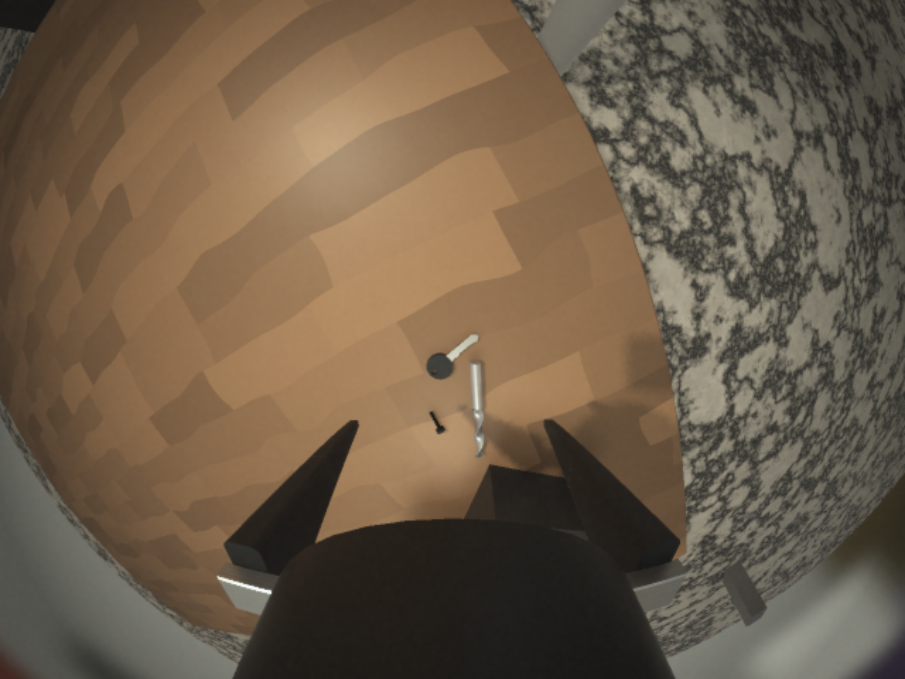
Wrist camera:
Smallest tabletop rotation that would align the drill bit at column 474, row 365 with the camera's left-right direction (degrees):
86 degrees
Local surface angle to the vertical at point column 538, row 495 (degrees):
0 degrees
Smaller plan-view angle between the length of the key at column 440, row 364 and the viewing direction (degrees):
36 degrees
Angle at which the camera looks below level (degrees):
70 degrees
